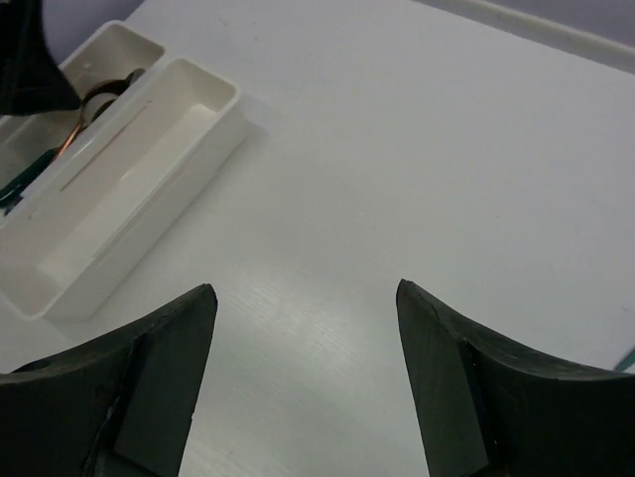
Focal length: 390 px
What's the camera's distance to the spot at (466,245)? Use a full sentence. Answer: In this image, the depth of the spot at (466,245) is roughly 0.35m.
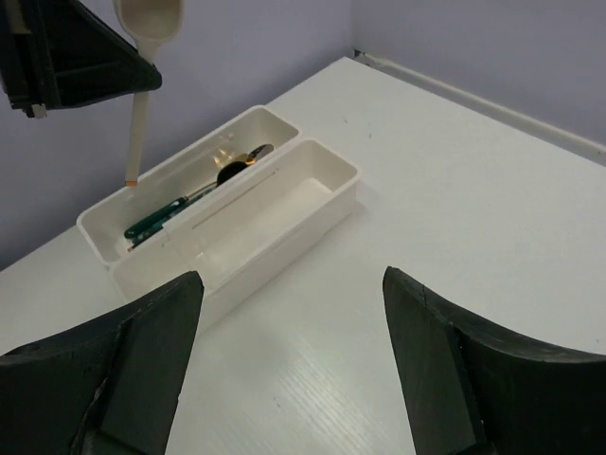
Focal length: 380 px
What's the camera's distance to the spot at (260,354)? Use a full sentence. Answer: In this image, the depth of the spot at (260,354) is roughly 0.36m.
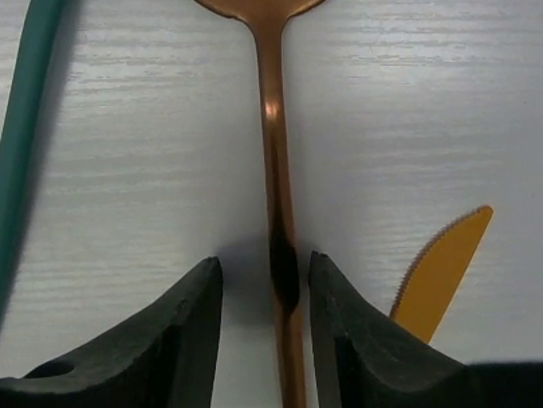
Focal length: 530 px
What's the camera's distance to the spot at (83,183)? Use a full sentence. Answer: In this image, the depth of the spot at (83,183) is roughly 0.14m.
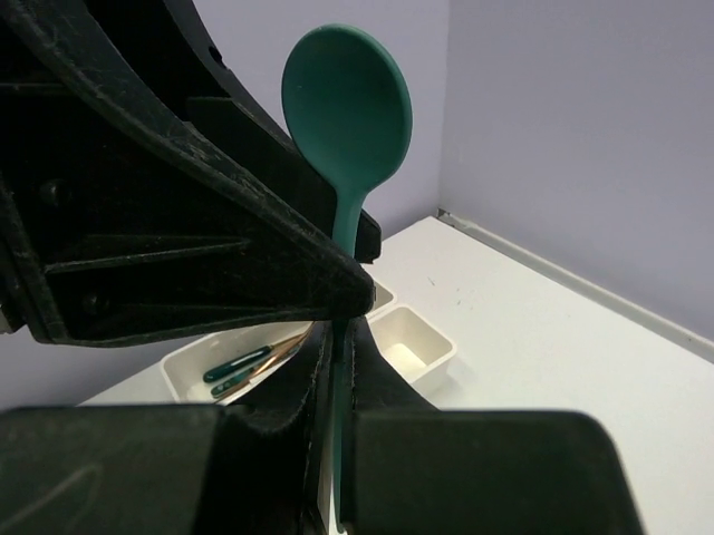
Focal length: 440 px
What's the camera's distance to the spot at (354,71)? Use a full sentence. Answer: In this image, the depth of the spot at (354,71) is roughly 0.12m.
